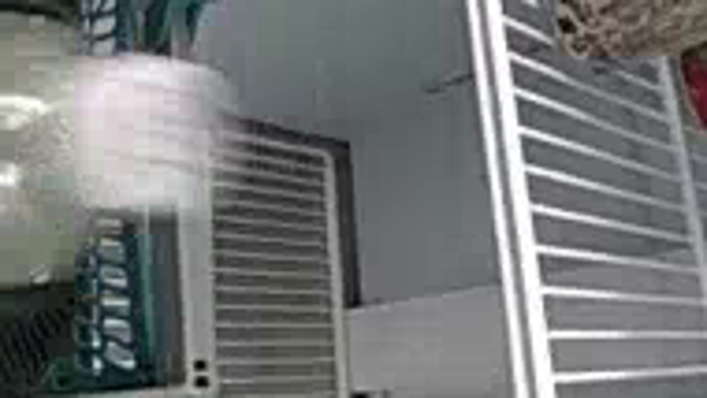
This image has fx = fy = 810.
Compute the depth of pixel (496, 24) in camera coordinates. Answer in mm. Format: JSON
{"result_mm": 336}
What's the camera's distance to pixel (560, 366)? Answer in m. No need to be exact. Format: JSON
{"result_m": 0.68}
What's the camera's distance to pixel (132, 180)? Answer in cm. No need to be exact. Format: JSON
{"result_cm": 16}
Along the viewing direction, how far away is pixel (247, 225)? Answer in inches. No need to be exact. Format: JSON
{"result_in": 33}
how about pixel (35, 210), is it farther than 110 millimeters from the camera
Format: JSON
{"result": true}
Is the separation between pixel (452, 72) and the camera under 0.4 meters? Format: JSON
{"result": false}
